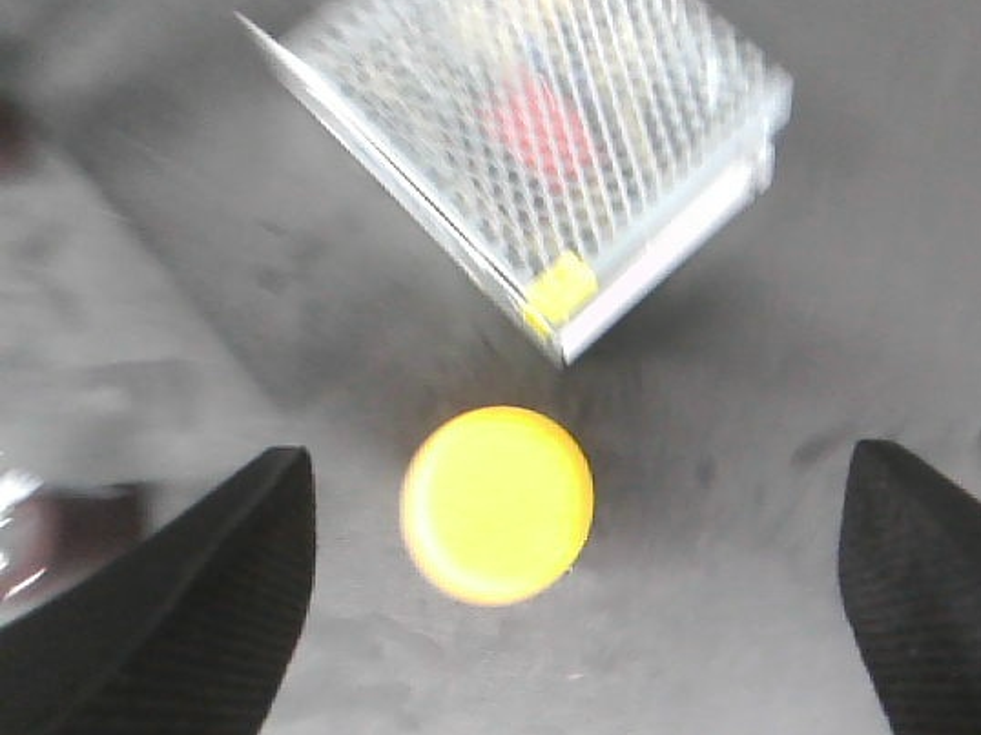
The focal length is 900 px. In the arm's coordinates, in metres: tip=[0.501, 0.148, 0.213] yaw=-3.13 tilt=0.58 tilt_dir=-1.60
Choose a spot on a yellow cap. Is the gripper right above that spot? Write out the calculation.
Yellow cap: pixel (496, 491)
Going straight down, the gripper lands at: (567, 498)
Offset right in the picture ≈ -0.015 m
Offset up in the picture ≈ 0.001 m
Picture right, in the arm's axes = (cos(yaw), sin(yaw)) = (cos(-3.13), sin(-3.13)) = (-1.000, -0.012)
Picture up, in the arm's axes = (-sin(yaw), cos(yaw)) = (0.012, -1.000)
Move = offset right × picture right + offset up × picture up = -0.015 × (-1.000, -0.012) + 0.001 × (0.012, -1.000) = (0.015, -0.001) m
New position = tip + move = (0.501, 0.148) + (0.015, -0.001) = (0.516, 0.147) m
Distance to move = √(0.015² + (-0.001)²) = 0.015 m
Lined up (within 0.02 m)? 0.015 < 0.02, so yes
